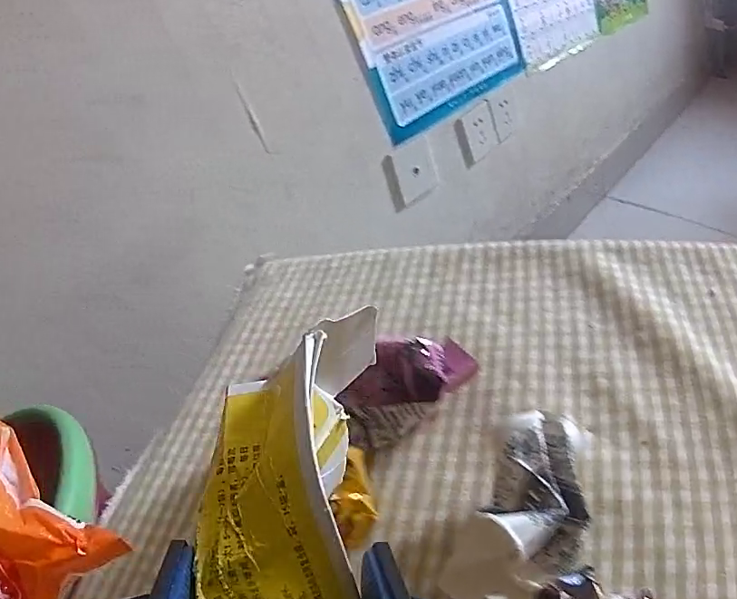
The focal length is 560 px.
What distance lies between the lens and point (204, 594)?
0.10 meters

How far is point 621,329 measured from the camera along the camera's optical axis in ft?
1.06

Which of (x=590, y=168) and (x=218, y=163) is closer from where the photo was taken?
(x=218, y=163)

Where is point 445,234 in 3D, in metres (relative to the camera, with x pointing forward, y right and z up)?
(0.933, 0.130, 0.112)

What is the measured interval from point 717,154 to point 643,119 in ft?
0.84

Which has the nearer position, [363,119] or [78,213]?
[78,213]

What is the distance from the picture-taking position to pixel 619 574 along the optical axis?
0.671 ft

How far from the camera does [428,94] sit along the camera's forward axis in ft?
2.72

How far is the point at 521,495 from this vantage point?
0.22 metres

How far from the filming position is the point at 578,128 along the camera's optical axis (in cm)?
116.7

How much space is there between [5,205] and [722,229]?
4.426 feet

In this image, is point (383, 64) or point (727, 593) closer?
point (727, 593)

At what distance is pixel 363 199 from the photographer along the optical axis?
79.3cm

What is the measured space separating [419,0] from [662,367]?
694mm

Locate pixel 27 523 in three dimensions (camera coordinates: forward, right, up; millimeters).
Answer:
(157, -119, -75)

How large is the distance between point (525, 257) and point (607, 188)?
107.0 centimetres

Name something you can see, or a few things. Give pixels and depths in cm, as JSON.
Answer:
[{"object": "small yellow wrapper", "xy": [353, 501], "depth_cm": 25.7}, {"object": "checked table", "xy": [730, 400], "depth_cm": 25.5}, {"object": "yellow printed wrapper", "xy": [276, 537], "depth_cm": 10.7}, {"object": "purple wrapper", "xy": [412, 363], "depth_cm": 28.2}]

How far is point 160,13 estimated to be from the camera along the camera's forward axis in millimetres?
526
